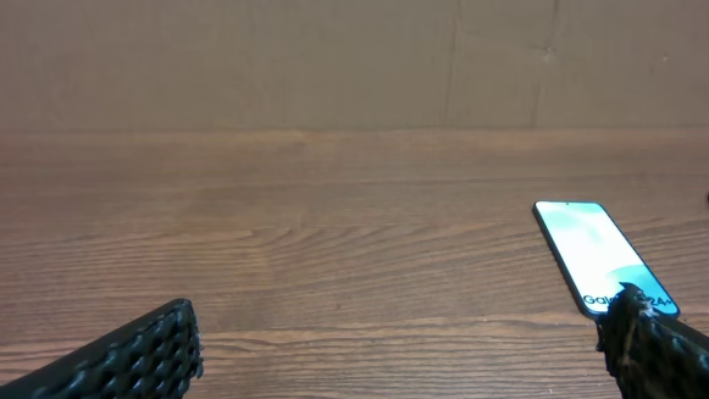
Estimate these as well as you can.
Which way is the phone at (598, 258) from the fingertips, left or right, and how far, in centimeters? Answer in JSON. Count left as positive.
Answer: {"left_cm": -18.9}
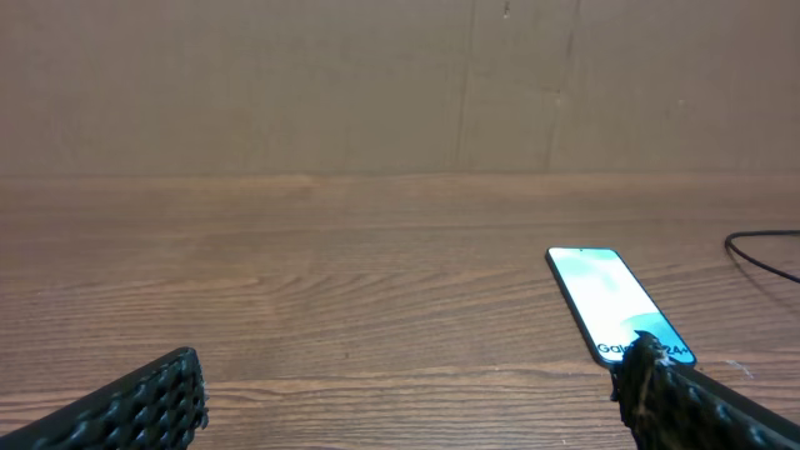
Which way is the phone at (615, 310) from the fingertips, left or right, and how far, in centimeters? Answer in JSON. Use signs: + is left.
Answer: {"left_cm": -18.8}
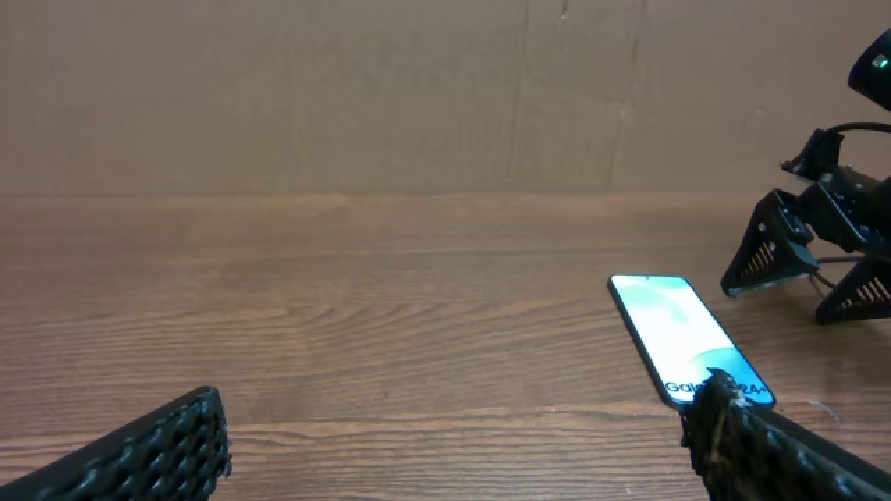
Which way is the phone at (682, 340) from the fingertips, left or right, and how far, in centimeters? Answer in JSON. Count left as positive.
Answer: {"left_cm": -18.8}
